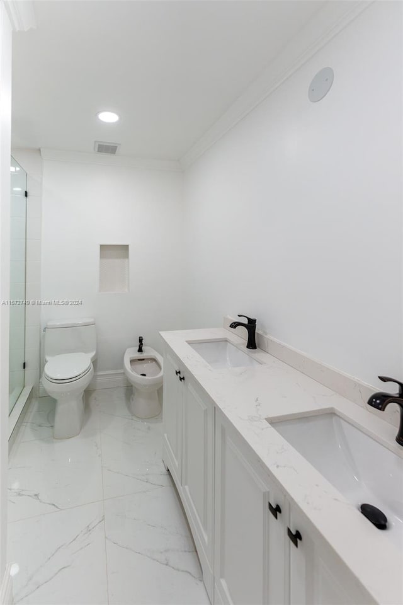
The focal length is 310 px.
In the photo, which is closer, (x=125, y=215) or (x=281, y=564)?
(x=281, y=564)

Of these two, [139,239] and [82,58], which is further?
[139,239]

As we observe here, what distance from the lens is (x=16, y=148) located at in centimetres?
278

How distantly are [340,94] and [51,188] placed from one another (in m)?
2.57

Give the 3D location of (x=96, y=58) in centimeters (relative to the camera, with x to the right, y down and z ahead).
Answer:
(-55, -126, 160)

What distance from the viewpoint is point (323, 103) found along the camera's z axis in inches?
52.1

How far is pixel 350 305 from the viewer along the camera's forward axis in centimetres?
120

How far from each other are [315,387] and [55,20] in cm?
195

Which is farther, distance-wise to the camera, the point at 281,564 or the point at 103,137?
the point at 103,137

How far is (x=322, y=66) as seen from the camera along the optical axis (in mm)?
1326

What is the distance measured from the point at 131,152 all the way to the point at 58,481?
9.01 ft

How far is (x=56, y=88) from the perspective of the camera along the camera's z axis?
1865 millimetres

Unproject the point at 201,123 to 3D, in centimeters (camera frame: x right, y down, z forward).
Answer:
(0, -135, 234)

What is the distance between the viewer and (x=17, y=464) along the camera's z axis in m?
2.06

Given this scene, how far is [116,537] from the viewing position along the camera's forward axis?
5.06ft

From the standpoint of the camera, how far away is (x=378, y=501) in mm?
885

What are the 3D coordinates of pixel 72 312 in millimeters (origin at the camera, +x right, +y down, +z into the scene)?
(-1278, 96, 3053)

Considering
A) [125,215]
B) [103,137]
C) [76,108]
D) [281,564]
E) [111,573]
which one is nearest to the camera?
[281,564]

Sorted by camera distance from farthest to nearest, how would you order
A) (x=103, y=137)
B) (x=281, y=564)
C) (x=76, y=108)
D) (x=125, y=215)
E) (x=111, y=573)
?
(x=125, y=215), (x=103, y=137), (x=76, y=108), (x=111, y=573), (x=281, y=564)

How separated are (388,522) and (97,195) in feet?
10.4

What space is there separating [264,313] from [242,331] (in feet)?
0.97

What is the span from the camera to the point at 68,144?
272cm

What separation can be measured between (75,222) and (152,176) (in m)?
0.92
